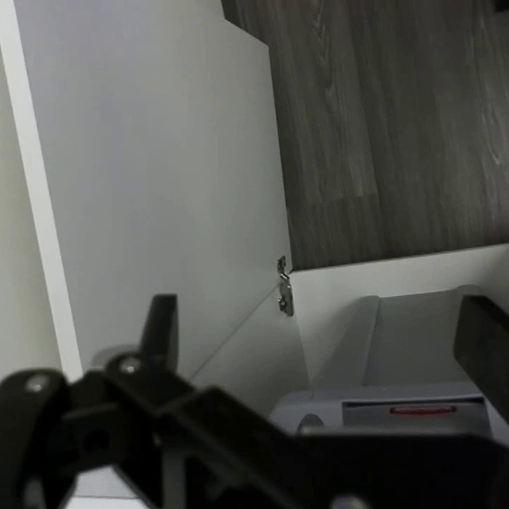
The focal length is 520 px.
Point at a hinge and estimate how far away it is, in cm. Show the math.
Position in the image: (285, 301)
Edges: (281, 257), (287, 314)
Size in the image = √((287 - 281)² + (314 - 257)²) = 57 px
Physical size ≈ 11.5 cm
Distance = focal length · physical size / size in the image = 520 · 11.5 / 57 = 104.9 cm
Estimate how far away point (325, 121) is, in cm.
115.3
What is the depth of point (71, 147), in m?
0.415
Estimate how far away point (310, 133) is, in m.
1.170
